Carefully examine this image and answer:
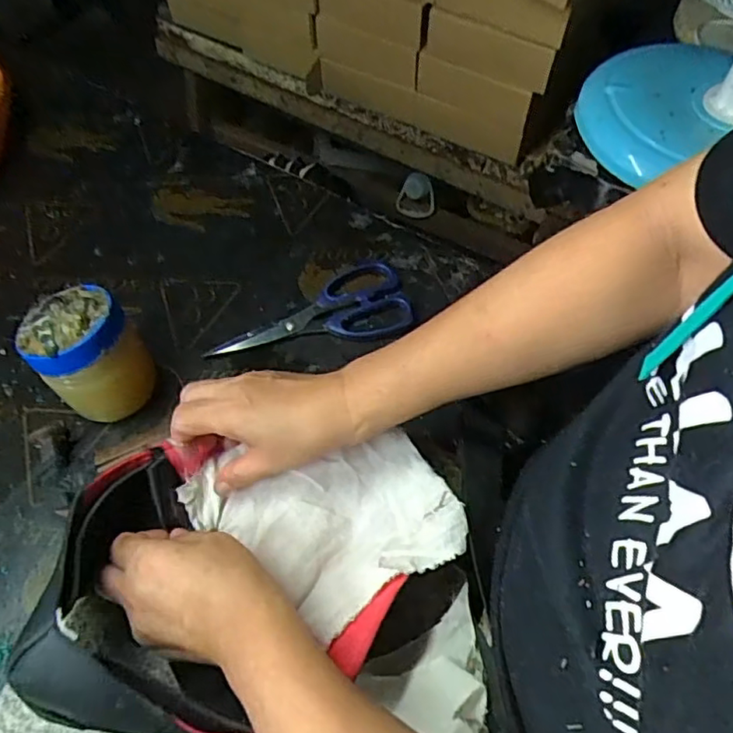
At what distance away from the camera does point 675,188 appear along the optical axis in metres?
0.295

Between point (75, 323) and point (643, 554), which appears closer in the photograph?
point (643, 554)

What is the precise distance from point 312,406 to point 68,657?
0.617 feet

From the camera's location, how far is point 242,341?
0.530 meters

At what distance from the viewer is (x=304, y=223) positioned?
1.987 feet

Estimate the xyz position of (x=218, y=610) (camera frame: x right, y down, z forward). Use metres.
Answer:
(-0.082, 0.135, 0.325)

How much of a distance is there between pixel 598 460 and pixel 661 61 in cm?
73.5

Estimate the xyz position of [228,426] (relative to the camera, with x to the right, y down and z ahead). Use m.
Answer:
(-0.089, 0.039, 0.380)

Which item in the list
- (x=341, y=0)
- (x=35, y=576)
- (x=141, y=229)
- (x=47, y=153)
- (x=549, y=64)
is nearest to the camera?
(x=35, y=576)

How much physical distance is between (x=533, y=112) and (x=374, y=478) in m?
0.739

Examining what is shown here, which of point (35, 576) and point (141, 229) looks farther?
point (141, 229)

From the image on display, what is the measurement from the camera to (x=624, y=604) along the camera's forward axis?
0.238 meters

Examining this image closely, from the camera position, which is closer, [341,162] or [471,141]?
[471,141]

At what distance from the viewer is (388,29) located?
3.281 ft

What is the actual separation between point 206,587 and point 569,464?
210 mm

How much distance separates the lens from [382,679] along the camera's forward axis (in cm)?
37.2

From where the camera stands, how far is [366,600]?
0.356 metres

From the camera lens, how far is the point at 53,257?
1.994ft

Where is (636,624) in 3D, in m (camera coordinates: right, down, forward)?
(0.106, 0.102, 0.231)

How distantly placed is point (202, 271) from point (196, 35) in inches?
41.45

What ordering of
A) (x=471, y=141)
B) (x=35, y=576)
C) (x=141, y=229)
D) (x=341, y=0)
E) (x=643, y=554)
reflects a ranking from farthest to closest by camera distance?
(x=471, y=141) > (x=341, y=0) > (x=141, y=229) > (x=35, y=576) > (x=643, y=554)

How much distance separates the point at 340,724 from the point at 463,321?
22.2 centimetres

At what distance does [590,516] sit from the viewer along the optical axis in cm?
26.5
